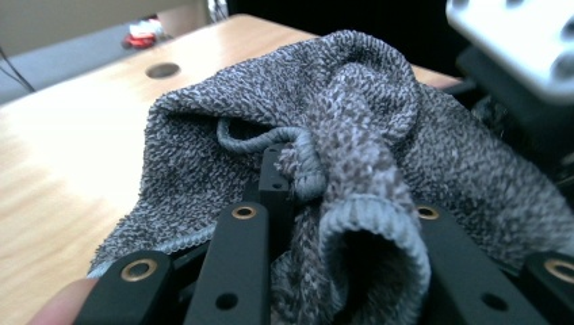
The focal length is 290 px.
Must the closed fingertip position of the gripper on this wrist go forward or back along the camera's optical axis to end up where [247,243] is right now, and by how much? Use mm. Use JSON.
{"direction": "back", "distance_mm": 47}

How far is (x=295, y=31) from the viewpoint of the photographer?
0.54m

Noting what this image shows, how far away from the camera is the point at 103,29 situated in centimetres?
141.9

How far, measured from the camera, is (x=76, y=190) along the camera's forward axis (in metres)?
0.28

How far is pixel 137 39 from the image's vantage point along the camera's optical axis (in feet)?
6.41

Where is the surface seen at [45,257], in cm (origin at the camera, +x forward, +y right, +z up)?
(23.0, -19.0, -7.5)

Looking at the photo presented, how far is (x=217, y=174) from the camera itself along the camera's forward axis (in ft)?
0.43

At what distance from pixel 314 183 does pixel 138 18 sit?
1.81m

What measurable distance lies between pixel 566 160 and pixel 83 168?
14.38 inches

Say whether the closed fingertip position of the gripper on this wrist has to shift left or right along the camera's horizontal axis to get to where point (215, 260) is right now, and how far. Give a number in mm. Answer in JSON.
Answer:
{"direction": "left", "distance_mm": 24}

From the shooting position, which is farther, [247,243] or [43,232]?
[43,232]

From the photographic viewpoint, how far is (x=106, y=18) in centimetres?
140.8

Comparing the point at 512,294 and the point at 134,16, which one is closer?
the point at 512,294

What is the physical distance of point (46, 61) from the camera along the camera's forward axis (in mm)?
1694

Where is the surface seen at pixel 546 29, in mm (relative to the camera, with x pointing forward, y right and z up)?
(85, 75, 39)

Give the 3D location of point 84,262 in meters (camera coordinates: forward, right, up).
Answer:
(0.227, -0.157, -0.078)

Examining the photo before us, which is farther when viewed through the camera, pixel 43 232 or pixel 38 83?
pixel 38 83

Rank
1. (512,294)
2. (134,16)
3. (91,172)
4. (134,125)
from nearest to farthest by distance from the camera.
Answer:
(512,294) → (91,172) → (134,125) → (134,16)

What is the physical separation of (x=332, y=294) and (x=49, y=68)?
2.17 metres

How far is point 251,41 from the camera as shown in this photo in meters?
0.52

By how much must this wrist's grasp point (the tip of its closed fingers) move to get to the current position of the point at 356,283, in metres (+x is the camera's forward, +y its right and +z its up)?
(-0.038, 0.008, -0.024)

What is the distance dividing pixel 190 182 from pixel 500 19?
12.9cm

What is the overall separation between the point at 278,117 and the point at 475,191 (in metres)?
0.07

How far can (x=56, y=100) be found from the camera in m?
0.39

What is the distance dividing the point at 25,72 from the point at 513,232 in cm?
182.5

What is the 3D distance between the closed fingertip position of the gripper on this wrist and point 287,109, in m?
0.03

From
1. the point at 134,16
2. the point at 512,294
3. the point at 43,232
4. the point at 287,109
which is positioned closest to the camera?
the point at 512,294
